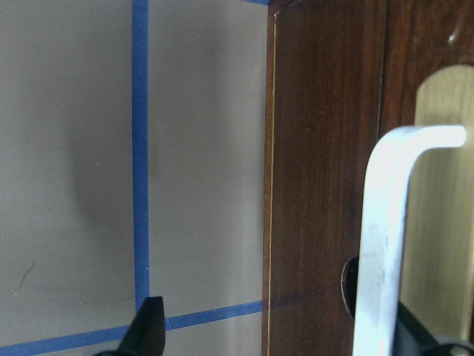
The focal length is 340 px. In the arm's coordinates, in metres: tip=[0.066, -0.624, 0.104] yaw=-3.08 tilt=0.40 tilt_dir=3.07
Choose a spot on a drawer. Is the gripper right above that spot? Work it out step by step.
Drawer: pixel (437, 44)
Going straight down, the gripper lands at: (200, 236)
Offset right in the picture ≈ 0.056 m
Offset up in the picture ≈ 0.112 m
Picture right, in the arm's axes = (cos(yaw), sin(yaw)) = (cos(-3.08), sin(-3.08)) = (-0.998, -0.062)
Picture up, in the arm's axes = (-sin(yaw), cos(yaw)) = (0.062, -0.998)
Move = offset right × picture right + offset up × picture up = 0.056 × (-0.998, -0.062) + 0.112 × (0.062, -0.998) = (-0.049, -0.115) m
Goal = tip + move = (0.066, -0.624) + (-0.049, -0.115) = (0.017, -0.739) m
Distance to move = √((-0.049)² + (-0.115)²) = 0.125 m
Lined up (within 0.02 m)? 0.125 ≥ 0.02, so no
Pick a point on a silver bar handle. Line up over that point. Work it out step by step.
Silver bar handle: pixel (381, 237)
Going straight down, the gripper lands at: (200, 236)
Offset right in the picture ≈ 0.018 m
Offset up in the picture ≈ 0.044 m
Picture right, in the arm's axes = (cos(yaw), sin(yaw)) = (cos(-3.08), sin(-3.08)) = (-0.998, -0.062)
Picture up, in the arm's axes = (-sin(yaw), cos(yaw)) = (0.062, -0.998)
Move = offset right × picture right + offset up × picture up = 0.018 × (-0.998, -0.062) + 0.044 × (0.062, -0.998) = (-0.015, -0.045) m
Goal = tip + move = (0.066, -0.624) + (-0.015, -0.045) = (0.051, -0.669) m
Distance to move = √((-0.015)² + (-0.045)²) = 0.047 m
Lined up before moving (within 0.02 m)? 0.047 ≥ 0.02, so no
